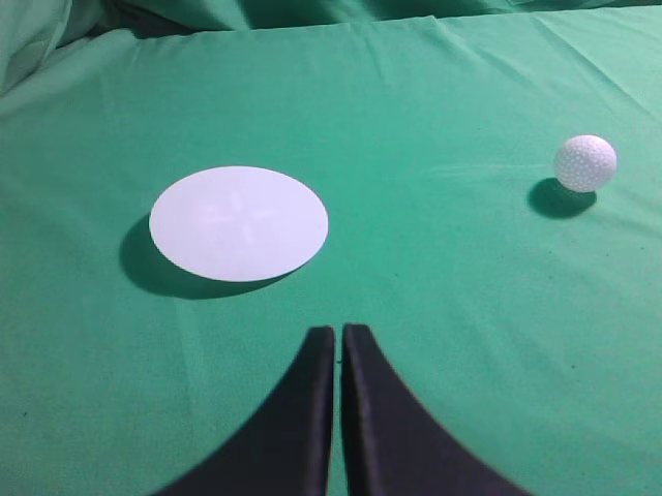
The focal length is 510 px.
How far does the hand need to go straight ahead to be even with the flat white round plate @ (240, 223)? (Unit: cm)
Looks like 23 centimeters.
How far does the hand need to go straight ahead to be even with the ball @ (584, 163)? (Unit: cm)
Looks like 24 centimeters.
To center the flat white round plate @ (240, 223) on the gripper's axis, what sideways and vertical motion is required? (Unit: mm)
Move 66 millimeters left and 49 millimeters down.
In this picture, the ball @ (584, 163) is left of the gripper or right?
Right, no doubt.
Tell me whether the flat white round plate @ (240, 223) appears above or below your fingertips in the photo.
In the photo, the flat white round plate @ (240, 223) is above the fingertips.
